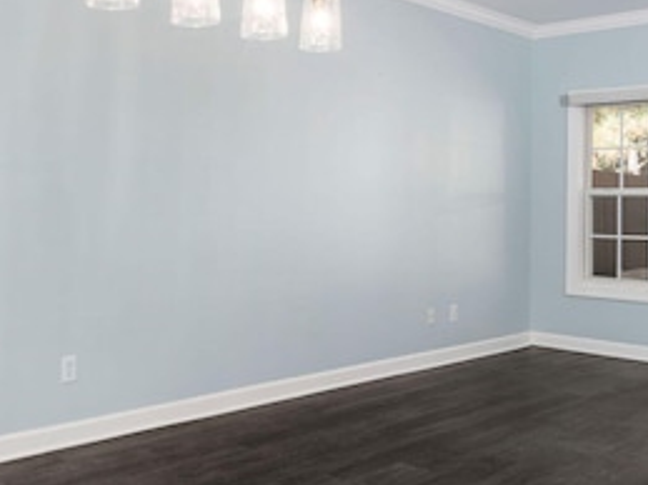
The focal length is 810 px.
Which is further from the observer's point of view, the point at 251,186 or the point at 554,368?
the point at 554,368

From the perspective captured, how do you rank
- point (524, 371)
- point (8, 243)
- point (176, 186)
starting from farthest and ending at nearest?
1. point (524, 371)
2. point (176, 186)
3. point (8, 243)

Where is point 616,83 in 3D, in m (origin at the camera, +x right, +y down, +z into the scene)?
(2.20, -1.23, 6.79)

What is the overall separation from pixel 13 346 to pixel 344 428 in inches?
70.5

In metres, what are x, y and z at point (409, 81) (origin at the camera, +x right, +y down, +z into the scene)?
(0.56, -1.14, 5.89)

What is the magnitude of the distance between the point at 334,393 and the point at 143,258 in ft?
5.56

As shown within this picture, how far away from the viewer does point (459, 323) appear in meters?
6.41

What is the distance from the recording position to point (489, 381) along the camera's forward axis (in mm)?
5693

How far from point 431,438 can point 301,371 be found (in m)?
1.05

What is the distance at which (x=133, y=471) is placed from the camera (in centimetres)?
342

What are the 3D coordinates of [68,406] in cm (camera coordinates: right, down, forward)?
(-122, 78, 369)

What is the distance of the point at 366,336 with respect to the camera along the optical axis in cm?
552

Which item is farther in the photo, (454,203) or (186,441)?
(454,203)

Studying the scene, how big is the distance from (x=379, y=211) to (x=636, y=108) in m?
2.55

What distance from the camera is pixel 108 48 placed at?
3795 millimetres

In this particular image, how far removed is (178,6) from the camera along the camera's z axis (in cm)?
219

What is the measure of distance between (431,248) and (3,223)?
348 centimetres

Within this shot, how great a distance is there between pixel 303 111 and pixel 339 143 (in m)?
0.39

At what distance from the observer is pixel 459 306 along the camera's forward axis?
640 cm

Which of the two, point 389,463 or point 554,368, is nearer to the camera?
point 389,463

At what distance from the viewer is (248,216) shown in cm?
461

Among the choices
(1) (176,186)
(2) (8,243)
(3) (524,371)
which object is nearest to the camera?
(2) (8,243)

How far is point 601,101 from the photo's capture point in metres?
6.83
